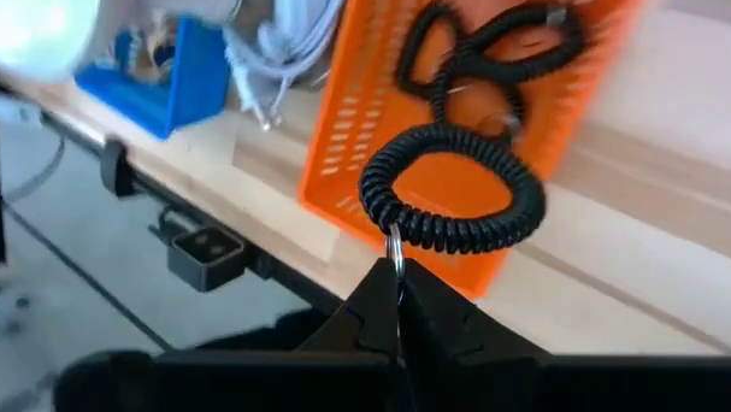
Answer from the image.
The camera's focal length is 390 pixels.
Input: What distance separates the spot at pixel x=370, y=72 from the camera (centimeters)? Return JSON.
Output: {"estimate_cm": 21.4}
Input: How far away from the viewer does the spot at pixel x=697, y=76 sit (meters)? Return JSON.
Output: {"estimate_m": 0.178}
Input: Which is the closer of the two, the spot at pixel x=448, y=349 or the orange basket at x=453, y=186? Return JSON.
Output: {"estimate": "spot at pixel x=448, y=349"}
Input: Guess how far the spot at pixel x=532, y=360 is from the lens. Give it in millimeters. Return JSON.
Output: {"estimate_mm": 36}
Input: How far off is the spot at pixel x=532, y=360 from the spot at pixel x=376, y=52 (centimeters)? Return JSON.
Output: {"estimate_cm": 19.9}
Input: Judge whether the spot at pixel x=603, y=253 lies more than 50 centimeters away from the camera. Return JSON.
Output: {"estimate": false}
